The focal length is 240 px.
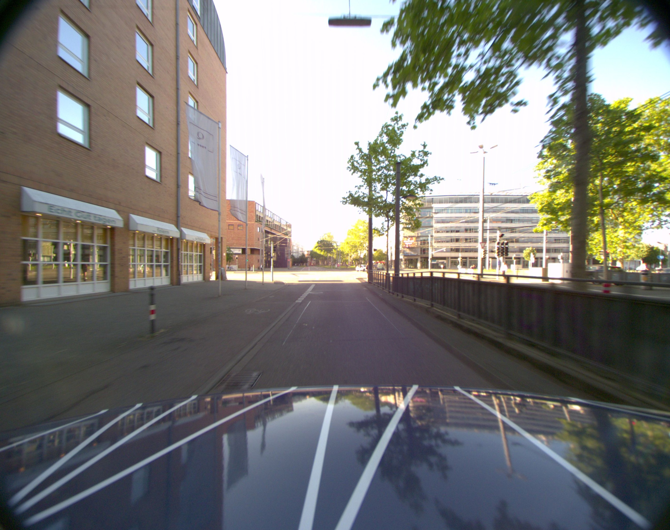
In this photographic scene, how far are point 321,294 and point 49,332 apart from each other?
9.79 meters

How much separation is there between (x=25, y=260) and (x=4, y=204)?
181cm

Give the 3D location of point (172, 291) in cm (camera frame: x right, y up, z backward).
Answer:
(-866, -127, -1240)

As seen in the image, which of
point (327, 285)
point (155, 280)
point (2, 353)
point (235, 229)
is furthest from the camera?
point (235, 229)

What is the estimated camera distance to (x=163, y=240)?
1399 cm

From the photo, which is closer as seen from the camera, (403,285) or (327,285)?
(403,285)

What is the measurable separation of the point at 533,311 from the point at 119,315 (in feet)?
32.9

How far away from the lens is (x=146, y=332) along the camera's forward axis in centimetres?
559

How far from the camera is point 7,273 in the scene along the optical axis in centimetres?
708

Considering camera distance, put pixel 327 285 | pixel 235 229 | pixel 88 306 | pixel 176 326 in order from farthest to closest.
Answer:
pixel 235 229 → pixel 327 285 → pixel 88 306 → pixel 176 326

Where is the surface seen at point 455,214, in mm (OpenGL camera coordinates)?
(39457, 17587, -78230)

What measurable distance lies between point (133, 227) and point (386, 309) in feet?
40.3

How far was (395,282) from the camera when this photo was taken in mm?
10088

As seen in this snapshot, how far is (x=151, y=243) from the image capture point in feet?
42.7

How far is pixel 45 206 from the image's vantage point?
25.4 feet

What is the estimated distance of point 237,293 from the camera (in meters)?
12.8

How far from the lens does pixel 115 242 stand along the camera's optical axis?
10558 mm

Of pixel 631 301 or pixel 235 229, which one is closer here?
pixel 631 301

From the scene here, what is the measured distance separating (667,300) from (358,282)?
51.6ft

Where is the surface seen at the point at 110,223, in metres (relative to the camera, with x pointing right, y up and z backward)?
(-9.55, 1.88, -9.96)

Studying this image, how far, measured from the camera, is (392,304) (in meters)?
9.12

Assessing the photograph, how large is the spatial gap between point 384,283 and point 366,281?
8774 mm

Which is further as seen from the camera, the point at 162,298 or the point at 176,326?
the point at 162,298
